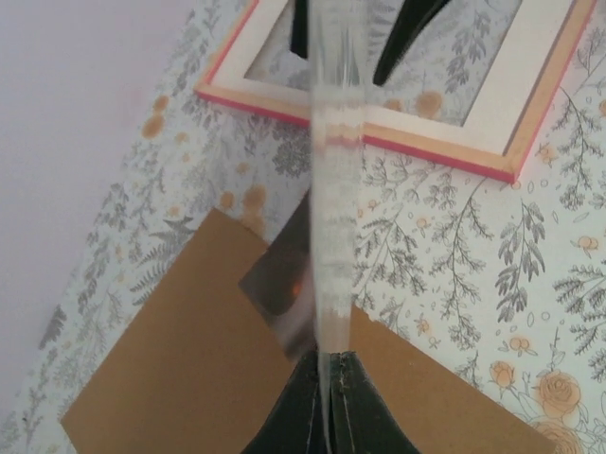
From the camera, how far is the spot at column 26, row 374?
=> 54.0 cm
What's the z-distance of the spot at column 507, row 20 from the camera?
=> 42.1 cm
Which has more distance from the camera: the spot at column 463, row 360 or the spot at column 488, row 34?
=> The spot at column 488, row 34
